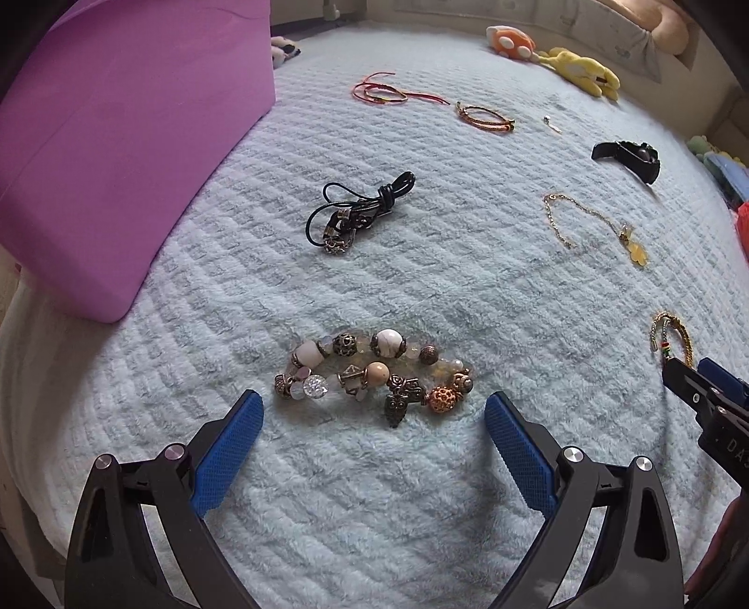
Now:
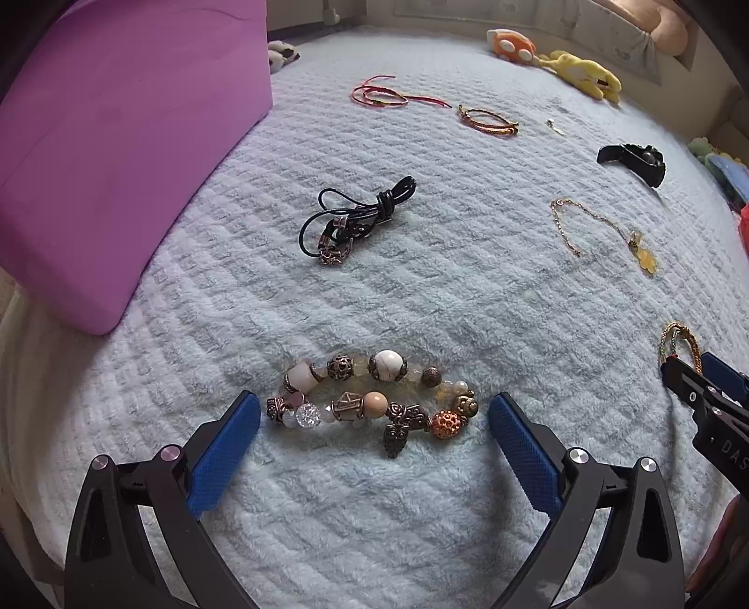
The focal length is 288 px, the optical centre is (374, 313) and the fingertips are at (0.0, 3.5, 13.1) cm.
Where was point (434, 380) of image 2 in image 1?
[431, 357]
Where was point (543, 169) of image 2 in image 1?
[537, 165]
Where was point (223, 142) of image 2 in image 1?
[228, 137]
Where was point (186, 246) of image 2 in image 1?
[195, 237]
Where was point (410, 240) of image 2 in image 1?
[409, 231]
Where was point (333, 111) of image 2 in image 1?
[335, 107]
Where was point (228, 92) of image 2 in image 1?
[233, 89]
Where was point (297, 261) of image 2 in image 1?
[303, 250]
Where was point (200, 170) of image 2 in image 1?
[206, 164]
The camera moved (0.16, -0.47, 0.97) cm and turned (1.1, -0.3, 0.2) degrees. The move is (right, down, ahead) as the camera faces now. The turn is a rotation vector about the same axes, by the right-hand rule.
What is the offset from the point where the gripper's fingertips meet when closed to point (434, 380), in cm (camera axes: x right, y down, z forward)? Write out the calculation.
In image 1: (431, 357)
Lens distortion: small
With the camera's turn undone = (431, 357) rotated by (-1.1, 0.3, -0.2) degrees = (433, 363)
Disparity in y = 363 - 380 = -17 px
Pixels from centre = 363 - 313 = 50 px
Depth = (focal length · move down - pixels from centre · move ahead) / disparity = (288 · (-0.47) - 50 · 0.97) / (-17) = (-135.36 - 48.5) / (-17) = -183.86 / (-17) = 10.8 cm
Right of the camera = (x - centre x) · depth / focal length = (434 - 374) · 10.8 / 288 = 2.2 cm
Down from the camera = (y - centre y) · depth / focal length = (380 - 313) · 10.8 / 288 = 2.5 cm
From the fingertips = (right, down, depth) - fingertips = (2.2, 2.5, 10.8) - (0.0, 3.5, 13.1) = (2.2, -1.0, -2.3) cm
Would closing now pinch that exact spot? maybe
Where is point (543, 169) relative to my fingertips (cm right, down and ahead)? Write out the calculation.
In image 1: (537, 165)
Lens distortion: too large to triangulate
Depth by eye ≈ 18.7 cm
Right of the camera ≈ 14.0 cm
Down from the camera ≈ -11.9 cm
From the fingertips = (right, down, depth) - fingertips = (14.0, -11.9, 18.7) - (0.0, 3.5, 13.1) = (14.0, -15.4, 5.6) cm
Would closing now pinch that exact spot? no
